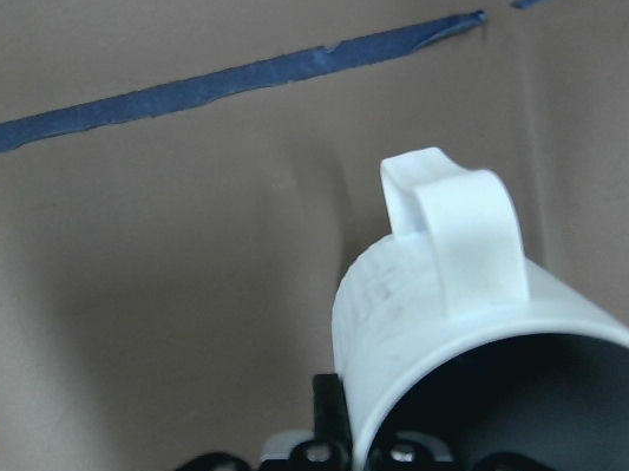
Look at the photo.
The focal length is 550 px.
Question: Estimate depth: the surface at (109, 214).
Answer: Approximately 19.0cm

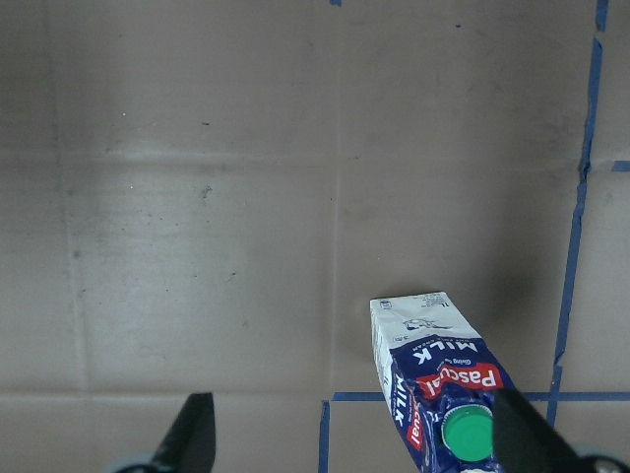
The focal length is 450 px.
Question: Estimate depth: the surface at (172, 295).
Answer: Approximately 44.0cm

